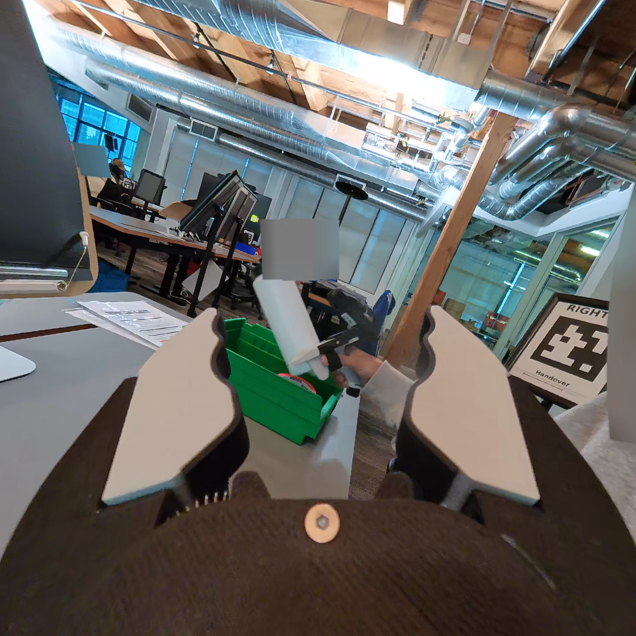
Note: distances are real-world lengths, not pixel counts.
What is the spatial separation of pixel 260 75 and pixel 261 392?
19.883 ft

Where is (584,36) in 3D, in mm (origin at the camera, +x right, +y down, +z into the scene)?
(2109, -2211, 2282)

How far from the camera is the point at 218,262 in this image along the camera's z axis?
3830 millimetres

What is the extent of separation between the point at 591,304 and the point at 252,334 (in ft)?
2.974

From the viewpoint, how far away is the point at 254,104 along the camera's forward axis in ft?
15.519

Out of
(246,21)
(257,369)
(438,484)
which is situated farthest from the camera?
(246,21)

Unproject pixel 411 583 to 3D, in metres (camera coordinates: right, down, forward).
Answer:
(0.014, 0.040, 0.042)

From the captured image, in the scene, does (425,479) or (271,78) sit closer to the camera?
(425,479)

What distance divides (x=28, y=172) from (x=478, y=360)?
0.535 metres

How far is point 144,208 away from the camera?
3.358 m

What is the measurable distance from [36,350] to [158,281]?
149.43 inches

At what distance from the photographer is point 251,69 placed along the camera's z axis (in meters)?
4.713

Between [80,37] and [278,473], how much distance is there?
7.652 metres

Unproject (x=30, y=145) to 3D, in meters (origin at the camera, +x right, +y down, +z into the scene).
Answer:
(-0.359, -0.215, 0.385)

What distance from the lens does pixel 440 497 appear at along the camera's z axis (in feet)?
0.213

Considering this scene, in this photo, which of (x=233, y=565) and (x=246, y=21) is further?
(x=246, y=21)

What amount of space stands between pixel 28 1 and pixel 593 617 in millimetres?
8586

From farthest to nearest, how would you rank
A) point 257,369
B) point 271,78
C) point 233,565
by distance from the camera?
1. point 271,78
2. point 257,369
3. point 233,565

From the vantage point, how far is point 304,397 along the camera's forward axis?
0.462 m

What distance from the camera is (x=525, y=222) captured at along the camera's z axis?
3.890 m

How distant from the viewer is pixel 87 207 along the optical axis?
0.457m

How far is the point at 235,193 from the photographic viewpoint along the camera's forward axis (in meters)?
1.464

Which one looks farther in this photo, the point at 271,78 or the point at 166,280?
the point at 271,78
